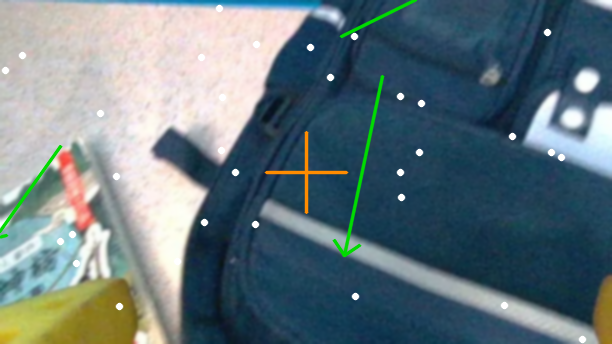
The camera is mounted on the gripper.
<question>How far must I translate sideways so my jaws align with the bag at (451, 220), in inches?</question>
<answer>right: 2.0 inches</answer>
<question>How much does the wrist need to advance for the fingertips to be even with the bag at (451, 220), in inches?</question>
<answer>5.6 inches</answer>
